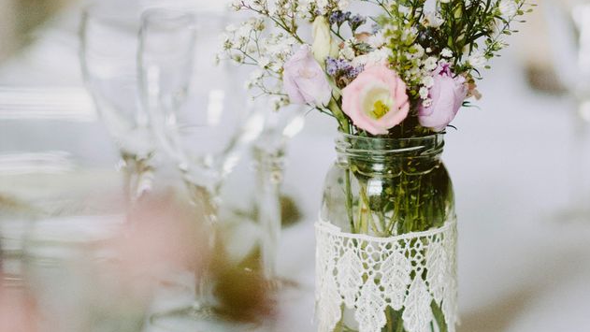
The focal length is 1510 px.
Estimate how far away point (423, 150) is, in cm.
91.6
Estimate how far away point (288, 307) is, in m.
1.08
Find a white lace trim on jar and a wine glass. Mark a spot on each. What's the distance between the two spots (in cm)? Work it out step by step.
White lace trim on jar: at (386, 281), depth: about 92.0 cm
Wine glass: at (194, 132), depth: about 106.6 cm
Difference across the image: about 16.0 cm
Depth difference = 106.6 - 92.0 = 14.6 cm
Distance = sqrt(difference across the image^2 + depth difference^2) = sqrt(16.0^2 + 14.6^2) = 21.7 cm
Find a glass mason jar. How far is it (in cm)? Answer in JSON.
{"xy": [387, 268], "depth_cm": 92.1}
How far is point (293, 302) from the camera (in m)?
1.09
